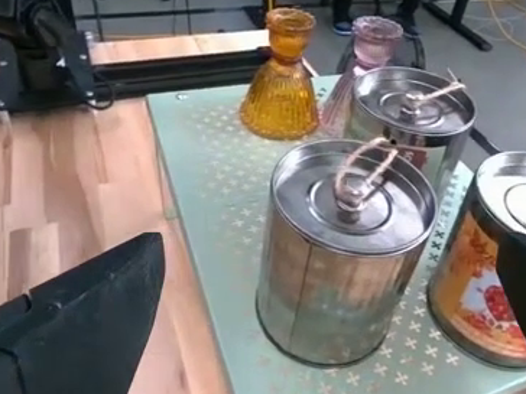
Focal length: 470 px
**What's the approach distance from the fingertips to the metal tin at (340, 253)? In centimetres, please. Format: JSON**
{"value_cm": 6.8}

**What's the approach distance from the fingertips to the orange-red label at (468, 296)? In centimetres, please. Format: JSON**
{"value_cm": 10.5}

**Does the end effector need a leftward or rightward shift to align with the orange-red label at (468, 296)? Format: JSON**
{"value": "right"}

